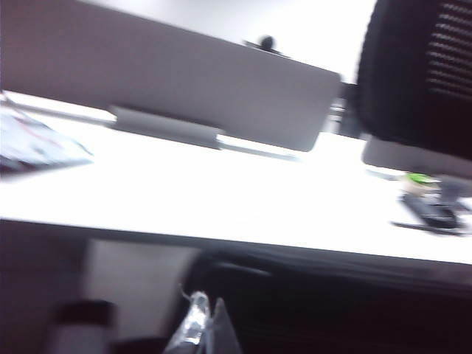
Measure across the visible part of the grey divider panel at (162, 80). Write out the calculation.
Actual size ~ 28.3 cm
Opposite edges: (156, 114), (174, 26)
Apparent size = sqrt((174 - 156)**2 + (114 - 26)**2) = 90 px
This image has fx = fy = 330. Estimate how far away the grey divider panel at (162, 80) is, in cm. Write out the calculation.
Distance = focal length * actual size / apparent size = 330 * 28.3 / 90 = 103.8 cm
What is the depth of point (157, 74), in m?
1.088
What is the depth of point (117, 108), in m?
1.065
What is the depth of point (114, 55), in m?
1.035
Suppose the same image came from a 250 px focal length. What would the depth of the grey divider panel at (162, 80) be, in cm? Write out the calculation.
Distance = focal length * actual size / apparent size = 250 * 28.3 / 90 = 78.6 cm
